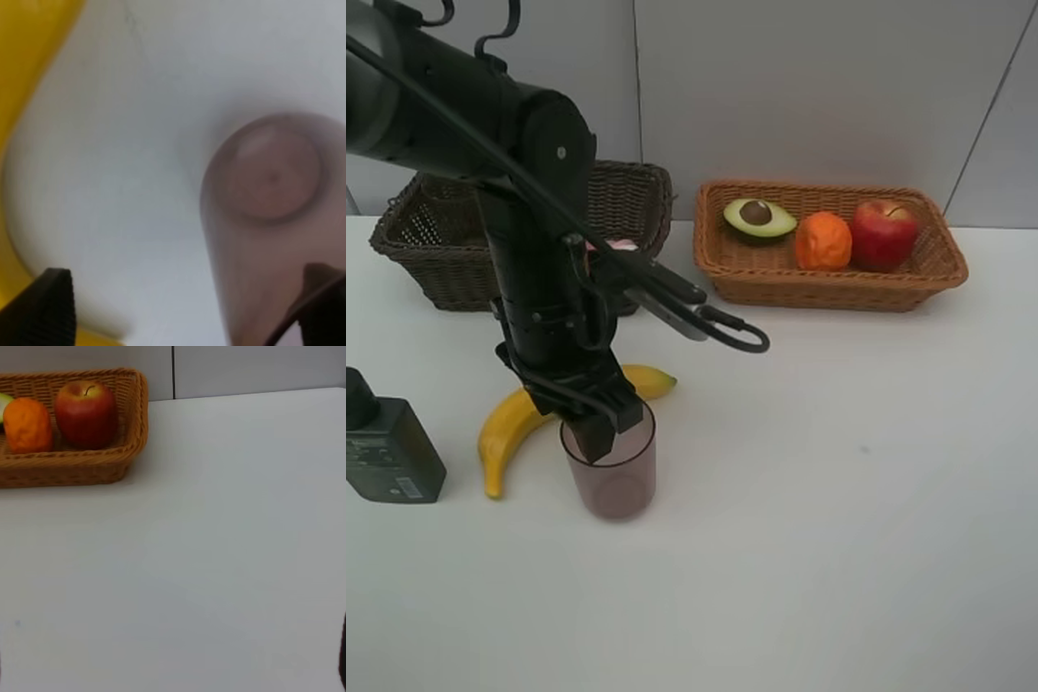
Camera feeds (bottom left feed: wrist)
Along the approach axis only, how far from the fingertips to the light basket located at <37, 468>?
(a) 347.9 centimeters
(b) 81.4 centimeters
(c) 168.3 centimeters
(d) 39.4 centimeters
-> (d) 39.4 centimeters
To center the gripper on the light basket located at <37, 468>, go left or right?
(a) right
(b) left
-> (b) left
